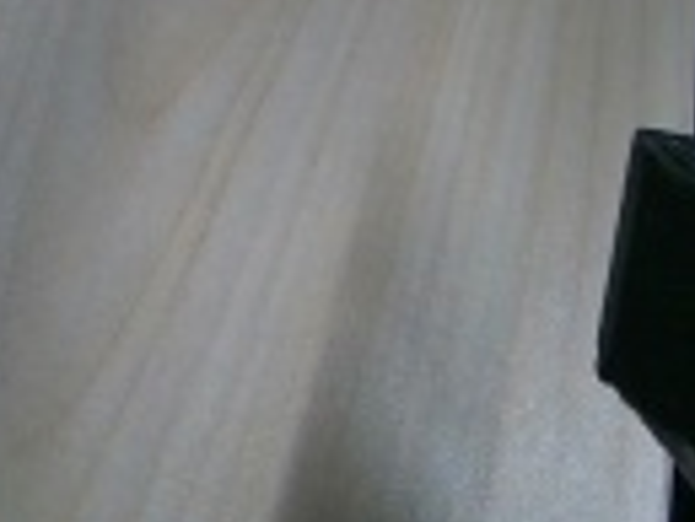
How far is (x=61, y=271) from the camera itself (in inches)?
5.32

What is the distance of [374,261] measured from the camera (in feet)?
0.475

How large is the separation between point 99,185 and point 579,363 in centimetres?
5.9

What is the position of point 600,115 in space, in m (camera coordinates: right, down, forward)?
(0.032, -0.019, 0.161)

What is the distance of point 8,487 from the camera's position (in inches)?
4.86

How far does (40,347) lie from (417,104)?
0.058 m

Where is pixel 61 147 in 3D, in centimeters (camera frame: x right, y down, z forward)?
(-3.5, -1.4, 14.2)

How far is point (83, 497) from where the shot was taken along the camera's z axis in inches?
4.92

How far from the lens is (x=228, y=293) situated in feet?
0.455

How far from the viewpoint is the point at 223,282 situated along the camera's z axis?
0.139m

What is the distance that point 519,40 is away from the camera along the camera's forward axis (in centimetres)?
16.4

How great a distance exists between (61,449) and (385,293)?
0.138 ft

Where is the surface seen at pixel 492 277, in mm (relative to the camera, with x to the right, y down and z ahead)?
(16, 2, 147)

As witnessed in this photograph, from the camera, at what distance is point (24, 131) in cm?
14.2

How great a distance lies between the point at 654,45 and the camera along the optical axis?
0.168m
